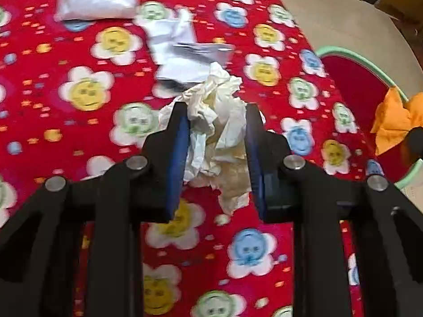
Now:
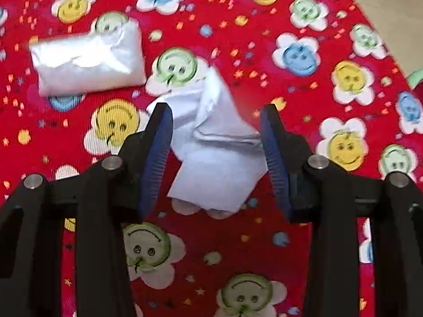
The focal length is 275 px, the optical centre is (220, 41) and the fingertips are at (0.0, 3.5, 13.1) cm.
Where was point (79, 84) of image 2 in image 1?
[92, 12]
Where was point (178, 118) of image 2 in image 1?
[161, 35]
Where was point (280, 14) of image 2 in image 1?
out of view
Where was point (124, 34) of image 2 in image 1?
out of view
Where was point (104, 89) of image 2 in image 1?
[108, 17]
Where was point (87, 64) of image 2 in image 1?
out of view
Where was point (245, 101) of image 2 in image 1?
[199, 34]
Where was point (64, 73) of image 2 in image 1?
[85, 3]
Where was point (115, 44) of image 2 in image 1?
out of view
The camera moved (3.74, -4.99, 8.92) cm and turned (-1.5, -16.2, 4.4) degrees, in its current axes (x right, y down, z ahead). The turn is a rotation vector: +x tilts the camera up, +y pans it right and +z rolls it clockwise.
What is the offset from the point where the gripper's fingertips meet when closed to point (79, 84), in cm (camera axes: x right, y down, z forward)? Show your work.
Match in image 1: (92, 12)
Lens distortion: large, but it has little effect on this depth
With the camera's turn undone = (92, 12) rotated by (1.5, 16.2, -4.4) degrees = (175, 14)
Parallax in x = 175 - 79 = 96 px
Pixels from centre = 175 - 220 = -45 px
Depth = (focal length · move right - pixels from centre · move ahead) / parallax = (275 · 3.74 - (-45) · 8.92) / 96 = (1028.5 - (-401.4)) / 96 = 1429.9 / 96 = 14.9 cm
Right of the camera ≈ -8.5 cm
Down from the camera ≈ 2.6 cm
Offset = (right, down, depth) - fingertips = (-8.5, 2.6, 14.9) - (0.0, 3.5, 13.1) = (-8.5, -0.9, 1.8) cm
Between the fingers? no
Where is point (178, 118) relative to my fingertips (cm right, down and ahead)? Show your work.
Match in image 1: (161, 35)
Lens distortion: small
With the camera's turn undone = (161, 35) rotated by (1.5, 16.2, -4.4) degrees = (239, 29)
Parallax in y = 29 - 118 = -89 px
Pixels from centre = 29 - 41 = -12 px
Depth = (focal length · move down - pixels from centre · move ahead) / parallax = (275 · (-4.99) - (-12) · 8.92) / (-89) = (-1372.25 - (-107.04)) / (-89) = -1265.21 / (-89) = 14.2 cm
Right of the camera ≈ -2.2 cm
Down from the camera ≈ 4.2 cm
Offset = (right, down, depth) - fingertips = (-2.2, 4.2, 14.2) - (0.0, 3.5, 13.1) = (-2.2, 0.7, 1.1) cm
Between the fingers? maybe
